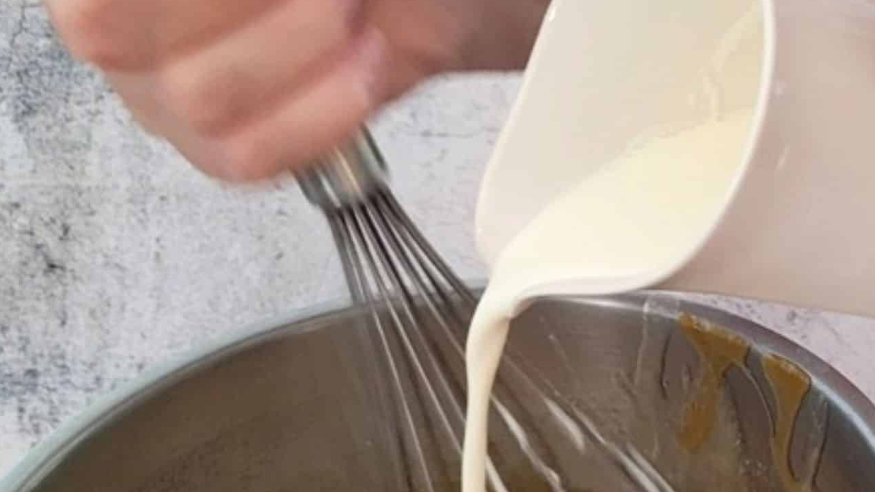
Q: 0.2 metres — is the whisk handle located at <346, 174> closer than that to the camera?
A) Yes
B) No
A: B
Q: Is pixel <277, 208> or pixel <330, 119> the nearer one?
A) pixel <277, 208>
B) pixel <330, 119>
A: B
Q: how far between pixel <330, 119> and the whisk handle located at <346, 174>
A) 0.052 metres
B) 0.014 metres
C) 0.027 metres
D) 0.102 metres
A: B
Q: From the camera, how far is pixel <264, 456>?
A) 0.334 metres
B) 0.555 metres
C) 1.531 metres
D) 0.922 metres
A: B
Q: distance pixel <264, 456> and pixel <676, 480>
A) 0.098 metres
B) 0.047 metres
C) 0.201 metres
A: A
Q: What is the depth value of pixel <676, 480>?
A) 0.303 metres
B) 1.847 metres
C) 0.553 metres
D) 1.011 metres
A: C
